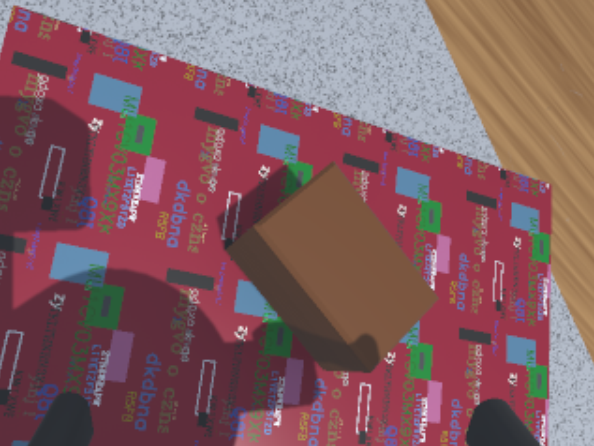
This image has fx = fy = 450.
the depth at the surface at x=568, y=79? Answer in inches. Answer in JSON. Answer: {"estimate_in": 12.4}
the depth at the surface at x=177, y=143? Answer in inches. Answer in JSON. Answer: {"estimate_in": 6.5}
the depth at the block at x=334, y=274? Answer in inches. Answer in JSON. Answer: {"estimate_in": 5.4}
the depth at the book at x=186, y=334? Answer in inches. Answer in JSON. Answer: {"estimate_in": 5.7}
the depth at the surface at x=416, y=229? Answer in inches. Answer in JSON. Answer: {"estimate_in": 7.8}
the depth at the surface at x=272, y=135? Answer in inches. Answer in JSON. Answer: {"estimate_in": 7.2}
